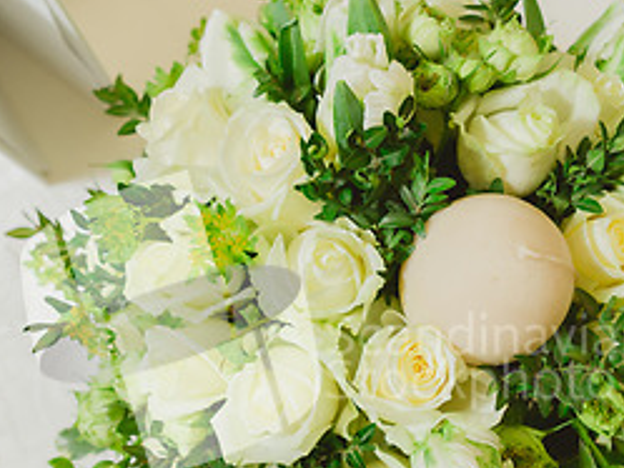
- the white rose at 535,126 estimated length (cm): 7
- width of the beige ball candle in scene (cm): 7
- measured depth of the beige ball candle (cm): 48
